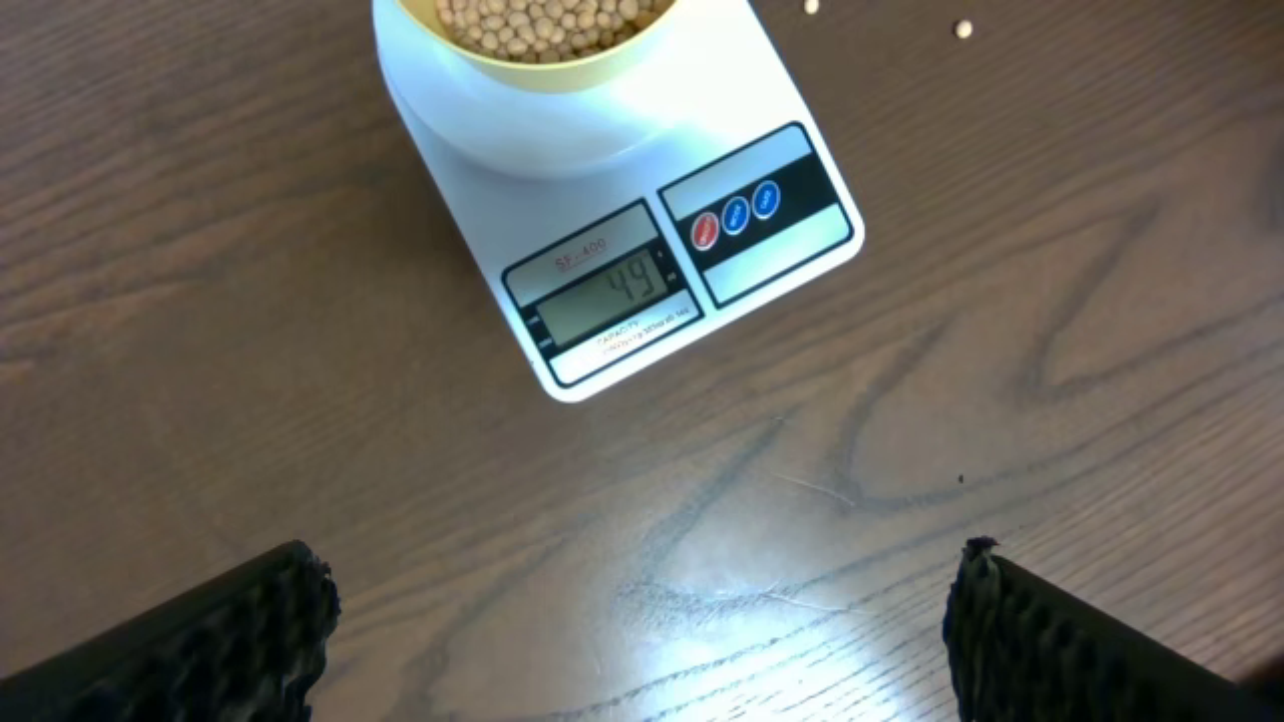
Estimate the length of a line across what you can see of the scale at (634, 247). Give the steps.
Physical size ≈ 15.1 cm
Opposite edges: (451, 214), (774, 47)
Size in pixels = sqrt((774 - 451)^2 + (214 - 47)^2) = 364 px
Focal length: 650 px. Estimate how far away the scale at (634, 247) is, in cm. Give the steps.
Distance from the camera = focal length * physical size / size in pixels = 650 * 15.1 / 364 = 27.0 cm
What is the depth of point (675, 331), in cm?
27.2
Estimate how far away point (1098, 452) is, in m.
0.285
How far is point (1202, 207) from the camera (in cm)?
29.2
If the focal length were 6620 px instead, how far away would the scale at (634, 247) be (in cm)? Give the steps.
Distance from the camera = focal length * physical size / size in pixels = 6620 * 15.1 / 364 = 274.6 cm
